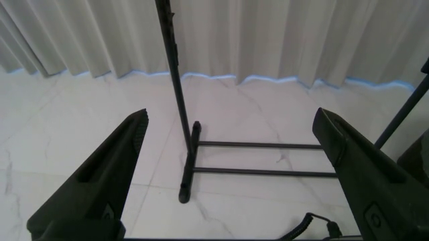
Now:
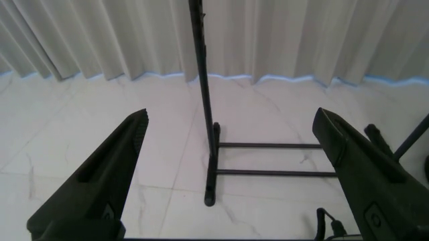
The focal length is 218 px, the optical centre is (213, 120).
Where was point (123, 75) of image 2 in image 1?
[109, 73]
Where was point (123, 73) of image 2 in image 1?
[110, 71]
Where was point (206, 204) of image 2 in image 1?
[180, 201]
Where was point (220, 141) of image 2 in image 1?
[200, 140]
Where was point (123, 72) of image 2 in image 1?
[109, 70]
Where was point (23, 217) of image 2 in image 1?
out of view
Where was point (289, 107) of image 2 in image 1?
[271, 107]
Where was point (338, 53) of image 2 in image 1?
[319, 55]
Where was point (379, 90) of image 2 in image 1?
[360, 93]
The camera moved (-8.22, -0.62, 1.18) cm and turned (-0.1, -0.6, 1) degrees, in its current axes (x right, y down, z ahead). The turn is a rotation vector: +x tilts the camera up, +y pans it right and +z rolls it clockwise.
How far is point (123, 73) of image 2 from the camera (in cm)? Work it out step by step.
Same point in image 1: (110, 71)
Lens distortion: small
Corrected for the turn = (110, 71) rotated by (0.1, 0.6, -1) degrees = (112, 73)
Shift in x = 112 - 123 = -11 px
Pixels from centre = 112 - 213 = -101 px
Depth = (focal length * move right - pixels from centre * move ahead) / shift = (218 * (-8.22) - (-101) * 1.18) / (-11) = (-1791.96 - (-119.18)) / (-11) = -1672.78 / (-11) = 152.1 cm
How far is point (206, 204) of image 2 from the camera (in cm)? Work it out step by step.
Same point in image 1: (180, 201)
Lens distortion: small
Corrected for the turn = (180, 201) rotated by (0.1, 0.6, -1) degrees = (184, 201)
Shift in x = 184 - 206 = -22 px
Pixels from centre = 184 - 213 = -29 px
Depth = (focal length * move right - pixels from centre * move ahead) / shift = (218 * (-8.22) - (-29) * 1.18) / (-22) = (-1791.96 - (-34.22)) / (-22) = -1757.74 / (-22) = 79.9 cm
